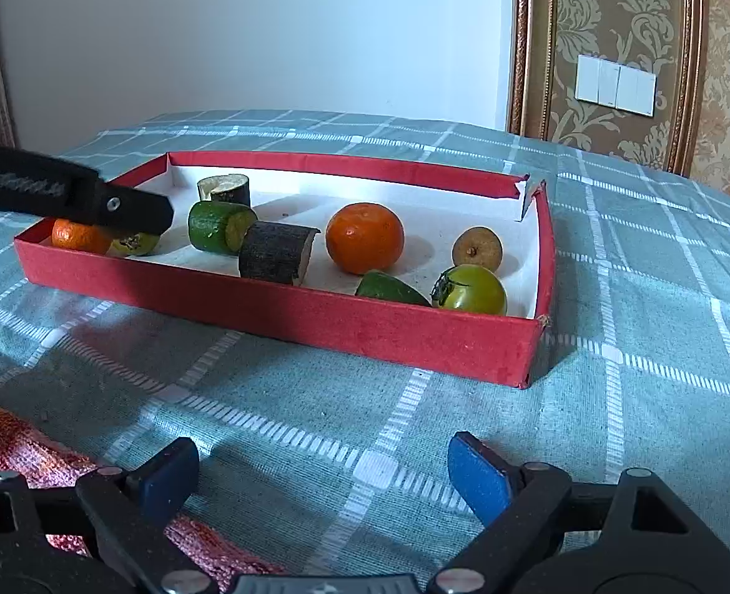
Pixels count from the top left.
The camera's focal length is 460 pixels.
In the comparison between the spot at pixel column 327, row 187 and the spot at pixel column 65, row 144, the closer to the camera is the spot at pixel column 327, row 187.
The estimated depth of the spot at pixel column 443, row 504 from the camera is 142 millimeters.
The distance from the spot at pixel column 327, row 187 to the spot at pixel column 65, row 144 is 1016 millimeters.
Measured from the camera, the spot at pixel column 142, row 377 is 188 millimeters away.
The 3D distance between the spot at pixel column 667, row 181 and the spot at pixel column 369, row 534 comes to 595 millimeters.
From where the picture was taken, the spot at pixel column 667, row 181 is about 510 millimeters away.
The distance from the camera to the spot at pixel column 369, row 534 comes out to 133 millimeters.
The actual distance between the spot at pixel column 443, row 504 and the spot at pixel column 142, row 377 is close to 137 millimeters.
